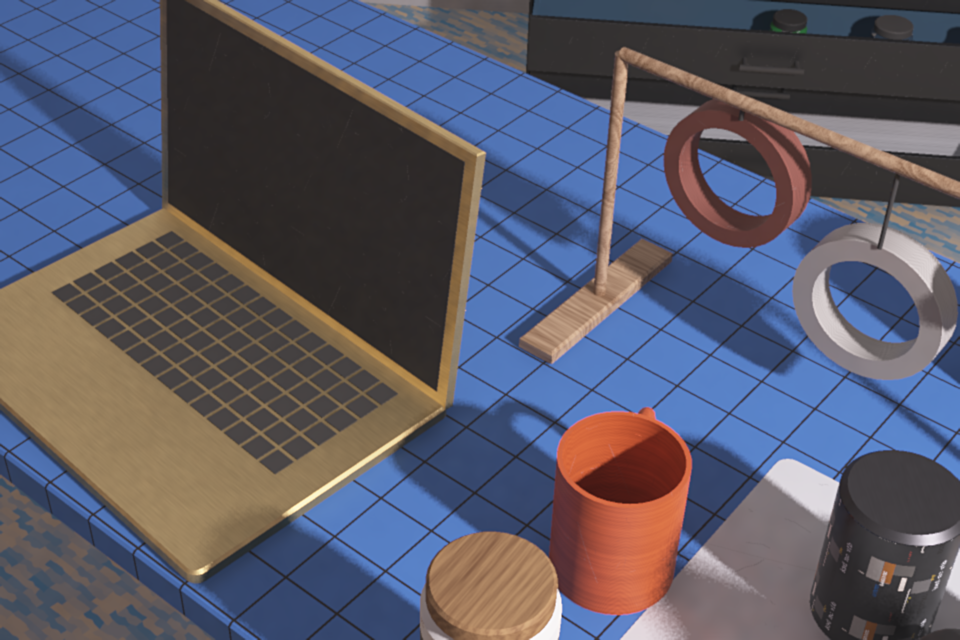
Q: The mug at column 611, row 536 — real length?
1: 8 cm
2: 12 cm
3: 19 cm
A: 2
Q: Say which is nearer to the lens: the laptop at column 251, row 299 or the mug at column 611, row 536.
1: the laptop
2: the mug
A: 2
Q: Measured side to side, is the roll of tape at column 901, row 265 larger than 5 cm?
1: Yes
2: No
A: 1
Q: Compute the depth of the roll of tape at column 901, row 265 in camera coordinates.
1: 51 cm
2: 93 cm
3: 28 cm
A: 2
